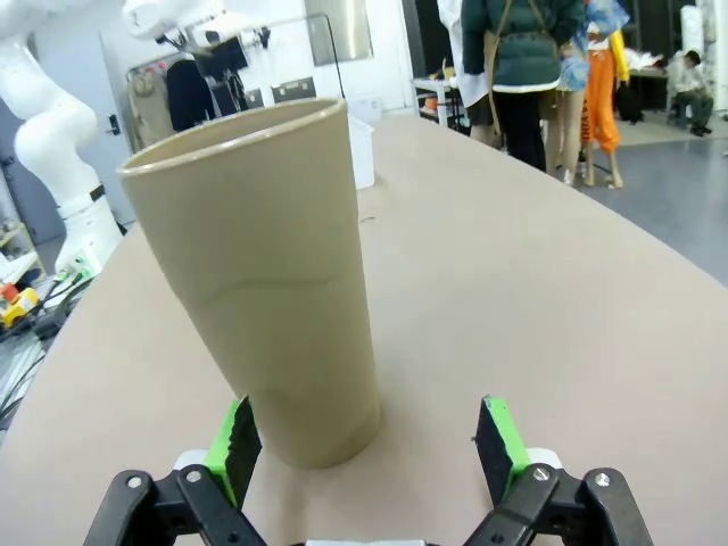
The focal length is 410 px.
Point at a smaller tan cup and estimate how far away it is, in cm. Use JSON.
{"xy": [243, 199], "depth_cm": 11.2}
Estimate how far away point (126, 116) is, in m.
3.215
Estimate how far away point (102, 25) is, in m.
2.612
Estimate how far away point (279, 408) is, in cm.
16.5
